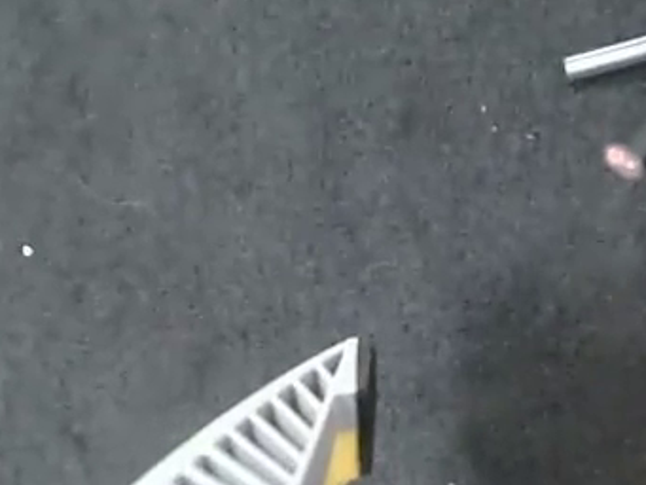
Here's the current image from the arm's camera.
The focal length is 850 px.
The distance from the camera to the surface at (260, 472) is 10.3cm.
The distance of the surface at (288, 53) from the surface at (368, 235) is about 4.0cm.
The real-world distance between the surface at (470, 461) and the surface at (209, 446) is approximately 5.4cm.
By my estimate, the surface at (470, 461) is 14.2cm from the camera.
